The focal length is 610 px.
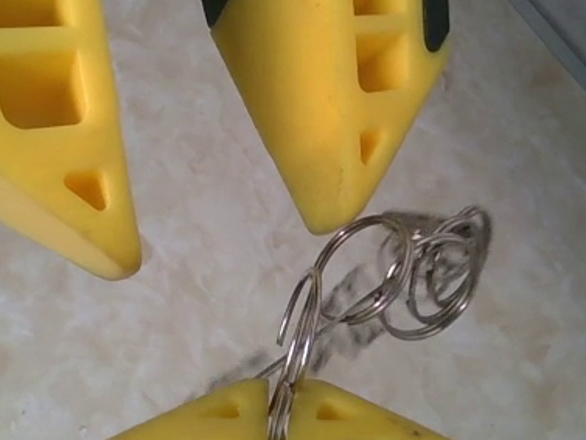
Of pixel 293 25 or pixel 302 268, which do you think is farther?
pixel 302 268

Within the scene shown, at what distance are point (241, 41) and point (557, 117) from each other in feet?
1.601

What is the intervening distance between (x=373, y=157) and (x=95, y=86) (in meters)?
0.048

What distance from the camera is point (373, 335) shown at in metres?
0.451

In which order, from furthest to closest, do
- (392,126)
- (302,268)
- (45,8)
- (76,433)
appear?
(302,268) > (76,433) > (392,126) > (45,8)

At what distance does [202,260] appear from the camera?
450 mm

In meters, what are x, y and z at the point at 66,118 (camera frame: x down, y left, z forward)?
(-0.015, 0.033, 0.088)

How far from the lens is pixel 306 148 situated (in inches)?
4.44

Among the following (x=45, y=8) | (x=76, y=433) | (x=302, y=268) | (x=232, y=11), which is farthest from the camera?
(x=302, y=268)

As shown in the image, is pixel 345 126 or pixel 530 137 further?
pixel 530 137

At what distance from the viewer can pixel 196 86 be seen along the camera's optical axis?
0.500m

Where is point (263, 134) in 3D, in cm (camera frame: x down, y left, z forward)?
(-1.8, 0.6, 12.7)

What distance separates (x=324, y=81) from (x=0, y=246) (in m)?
0.392

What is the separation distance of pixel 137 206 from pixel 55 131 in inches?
15.22

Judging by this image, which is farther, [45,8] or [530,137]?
[530,137]

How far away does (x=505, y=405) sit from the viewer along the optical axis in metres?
0.449

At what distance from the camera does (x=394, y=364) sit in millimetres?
447

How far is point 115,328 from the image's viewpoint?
42.4 centimetres

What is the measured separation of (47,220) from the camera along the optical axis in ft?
0.270

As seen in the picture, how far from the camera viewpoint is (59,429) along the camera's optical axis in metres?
0.397

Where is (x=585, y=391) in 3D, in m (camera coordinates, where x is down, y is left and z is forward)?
(0.126, -0.215, 0.462)

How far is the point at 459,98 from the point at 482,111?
0.023 m

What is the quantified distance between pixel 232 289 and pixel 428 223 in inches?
6.38
